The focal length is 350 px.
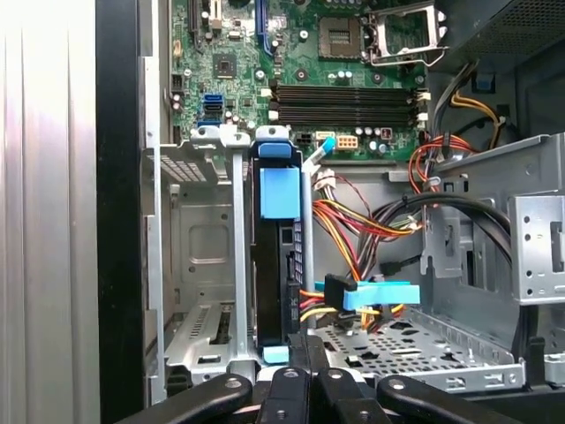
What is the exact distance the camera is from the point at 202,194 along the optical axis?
327mm

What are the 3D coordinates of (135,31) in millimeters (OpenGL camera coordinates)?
(-68, 85, -159)

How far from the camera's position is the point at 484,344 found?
0.223 meters

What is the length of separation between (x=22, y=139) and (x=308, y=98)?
26.5 centimetres

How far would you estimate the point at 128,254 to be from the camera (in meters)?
0.156

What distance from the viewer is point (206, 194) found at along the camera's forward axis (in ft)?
1.075

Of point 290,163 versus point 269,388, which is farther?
point 290,163

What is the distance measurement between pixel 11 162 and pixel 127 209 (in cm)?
24.2

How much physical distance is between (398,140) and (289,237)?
20.5 centimetres

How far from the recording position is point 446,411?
0.084 metres

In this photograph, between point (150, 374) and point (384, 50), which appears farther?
point (384, 50)

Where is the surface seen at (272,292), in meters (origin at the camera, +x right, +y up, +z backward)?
(-0.005, -0.040, -0.183)

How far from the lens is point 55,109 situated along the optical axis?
1.051ft

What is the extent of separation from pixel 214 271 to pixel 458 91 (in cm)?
28.3

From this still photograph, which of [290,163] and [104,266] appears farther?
[290,163]

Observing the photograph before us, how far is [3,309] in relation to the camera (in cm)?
30.9

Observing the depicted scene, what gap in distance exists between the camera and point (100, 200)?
155 millimetres

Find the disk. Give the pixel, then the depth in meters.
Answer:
(267, 269), 0.184 meters
